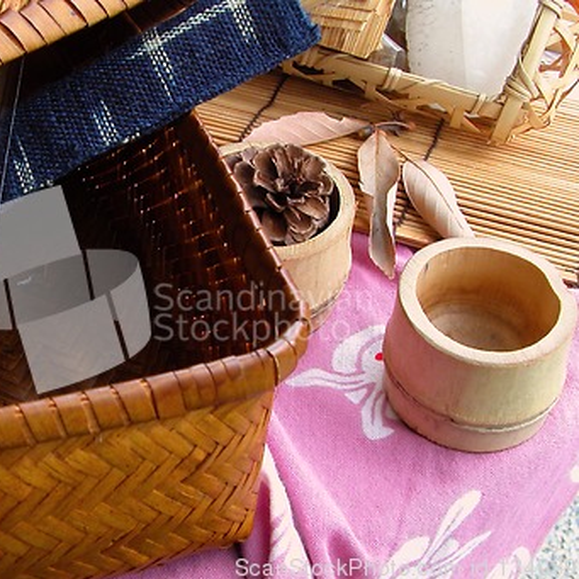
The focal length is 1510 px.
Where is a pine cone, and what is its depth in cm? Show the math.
Location: (284, 191)
Opposite edges: (247, 148), (320, 230)
Size in pixels = sqrt((320 - 247)^2 + (230 - 148)^2) = 110 px
Actual size ≈ 4.8 cm
Depth = focal length * actual size / size in pixels = 1510 * 4.8 / 110 = 65.9 cm
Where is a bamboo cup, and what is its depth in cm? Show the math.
Location: (320, 250)
Opposite edges: (311, 153), (326, 318)
Size in pixels = sqrt((326 - 311)^2 + (318 - 153)^2) = 166 px
Actual size ≈ 7.3 cm
Depth = focal length * actual size / size in pixels = 1510 * 7.3 / 166 = 66.4 cm
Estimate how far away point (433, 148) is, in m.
0.793
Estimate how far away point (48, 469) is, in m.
0.534
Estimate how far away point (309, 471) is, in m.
0.642
